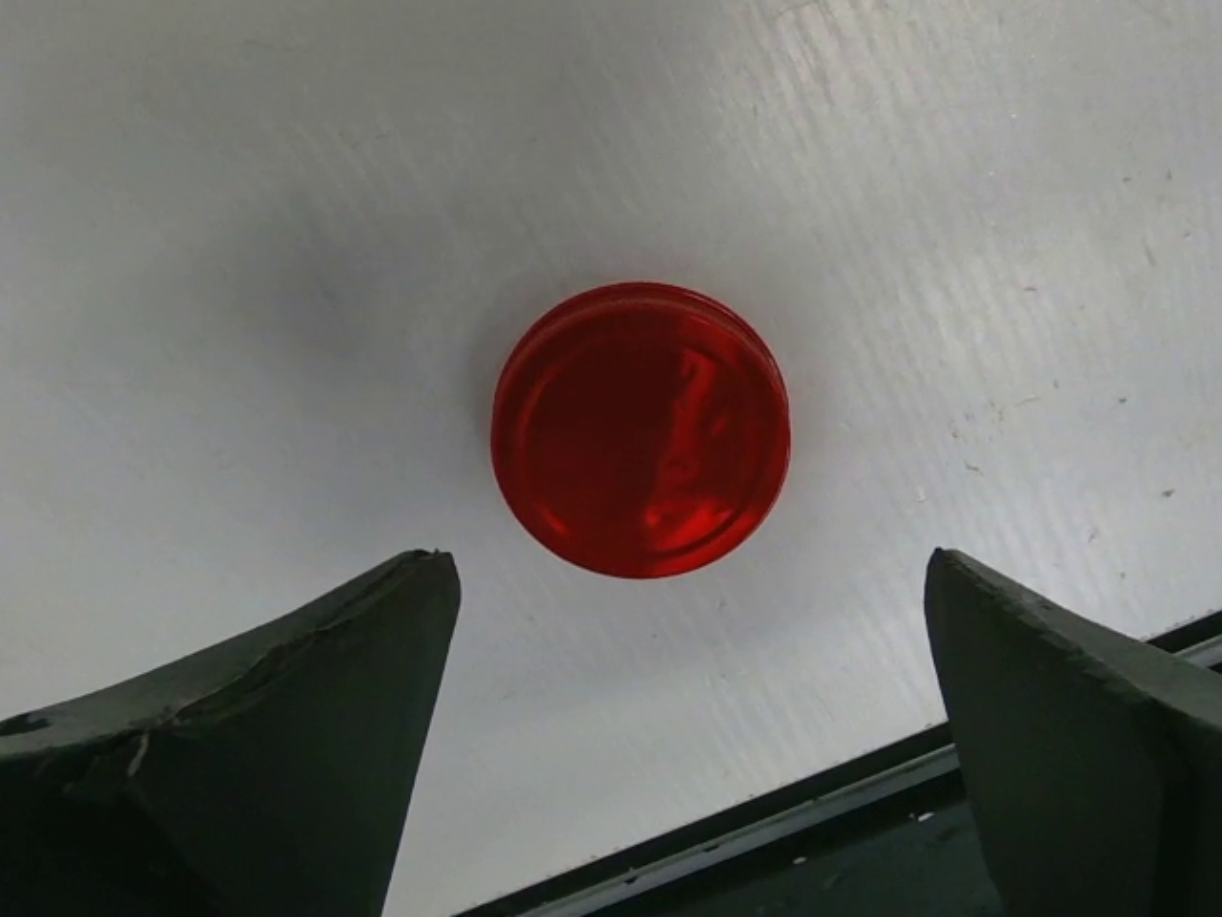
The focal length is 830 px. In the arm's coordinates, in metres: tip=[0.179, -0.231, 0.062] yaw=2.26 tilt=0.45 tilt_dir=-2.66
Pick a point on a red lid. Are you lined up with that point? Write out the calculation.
Red lid: at (640, 409)
Going straight down, the gripper lands at: (674, 493)
Gap right in the image ≈ -0.006 m
Gap up in the image ≈ 0.019 m
Image right, in the arm's axes = (cos(yaw), sin(yaw)) = (cos(2.26), sin(2.26)) = (-0.636, 0.772)
Image up, in the arm's axes = (-sin(yaw), cos(yaw)) = (-0.772, -0.636)
Move = gap right × image right + gap up × image up = -0.006 × (-0.636, 0.772) + 0.019 × (-0.772, -0.636) = (-0.011, -0.017) m
New position = tip + move = (0.179, -0.231) + (-0.011, -0.017) = (0.168, -0.248) m
Distance to move = √((-0.011)² + (-0.017)²) = 0.02025 m
Lined up (within 0.02 m)? 0.02025 ≥ 0.02, so no
